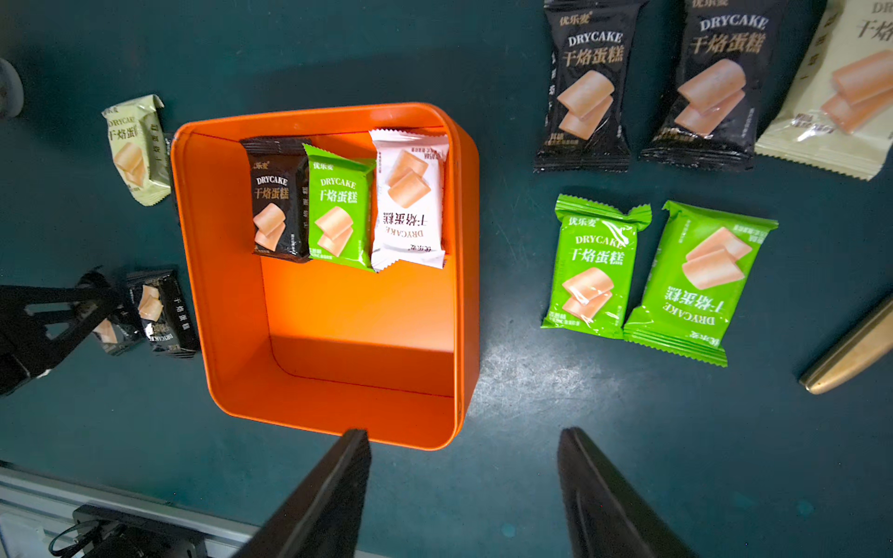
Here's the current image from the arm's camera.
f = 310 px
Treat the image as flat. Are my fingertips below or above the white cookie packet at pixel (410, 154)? Below.
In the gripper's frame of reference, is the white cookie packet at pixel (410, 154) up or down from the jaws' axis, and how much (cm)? Up by 6.3 centimetres.
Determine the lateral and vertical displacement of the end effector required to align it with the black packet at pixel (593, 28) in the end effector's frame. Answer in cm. Right by 7.1 centimetres, up by 12.4 centimetres.
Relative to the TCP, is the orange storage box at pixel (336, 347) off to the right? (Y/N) N.
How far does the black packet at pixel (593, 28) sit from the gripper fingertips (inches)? About 8.0 inches.
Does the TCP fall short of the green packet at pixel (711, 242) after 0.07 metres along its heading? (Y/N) Y.
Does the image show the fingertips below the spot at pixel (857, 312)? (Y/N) Y.
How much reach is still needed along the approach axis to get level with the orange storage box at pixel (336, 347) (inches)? About 5.7 inches.
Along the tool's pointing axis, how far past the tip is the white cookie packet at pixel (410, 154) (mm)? About 151 millimetres.
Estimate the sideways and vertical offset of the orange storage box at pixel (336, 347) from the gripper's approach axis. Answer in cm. Left by 10.2 centimetres, down by 7.9 centimetres.
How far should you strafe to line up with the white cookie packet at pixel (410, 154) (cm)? Left by 3.2 centimetres.
